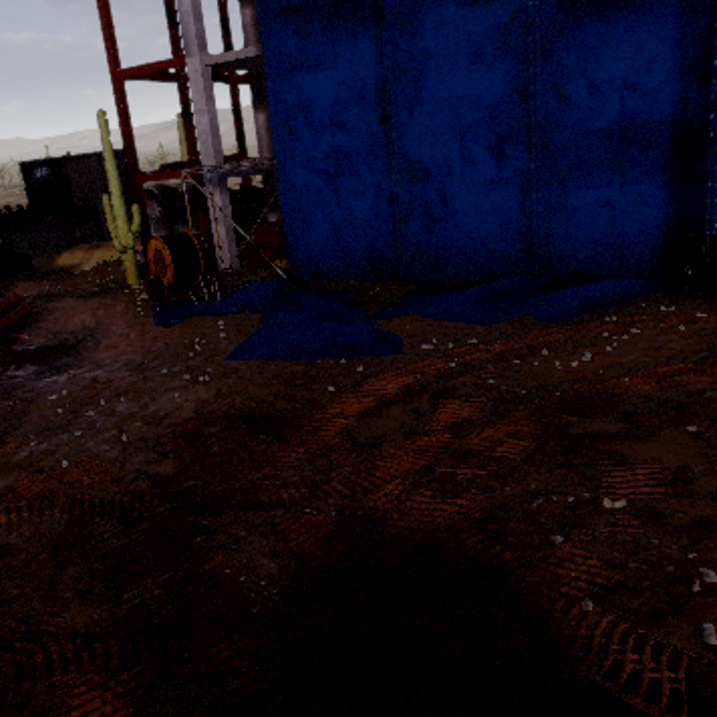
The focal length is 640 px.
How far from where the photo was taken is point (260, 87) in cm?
2584

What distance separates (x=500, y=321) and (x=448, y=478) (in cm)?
689

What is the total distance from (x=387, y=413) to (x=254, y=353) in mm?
4596

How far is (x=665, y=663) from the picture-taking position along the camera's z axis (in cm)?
576

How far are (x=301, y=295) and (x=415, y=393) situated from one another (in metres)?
8.38

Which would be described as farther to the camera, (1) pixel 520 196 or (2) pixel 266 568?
(1) pixel 520 196

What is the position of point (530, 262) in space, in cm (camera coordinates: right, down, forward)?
(472, -273, 1829)

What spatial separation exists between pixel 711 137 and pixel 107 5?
21.2 m

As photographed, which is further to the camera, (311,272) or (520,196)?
(311,272)

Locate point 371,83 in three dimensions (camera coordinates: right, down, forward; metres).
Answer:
(0.32, -7.96, 18.28)

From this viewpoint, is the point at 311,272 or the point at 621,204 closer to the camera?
the point at 621,204

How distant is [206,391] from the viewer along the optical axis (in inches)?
500

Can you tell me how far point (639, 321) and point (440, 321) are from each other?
4306 mm

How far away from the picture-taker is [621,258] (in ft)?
56.8

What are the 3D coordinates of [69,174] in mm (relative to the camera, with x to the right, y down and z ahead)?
(-15519, -9917, 32928)

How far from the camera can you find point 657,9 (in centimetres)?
1512

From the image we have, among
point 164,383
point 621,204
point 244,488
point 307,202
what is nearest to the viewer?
point 244,488

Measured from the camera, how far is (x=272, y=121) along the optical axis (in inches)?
784

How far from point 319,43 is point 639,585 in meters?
16.9

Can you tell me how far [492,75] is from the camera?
1696 cm

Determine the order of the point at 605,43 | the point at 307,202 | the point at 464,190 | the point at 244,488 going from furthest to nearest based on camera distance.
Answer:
the point at 307,202 > the point at 464,190 > the point at 605,43 > the point at 244,488

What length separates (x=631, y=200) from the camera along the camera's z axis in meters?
16.7

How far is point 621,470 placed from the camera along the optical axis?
28.7 feet
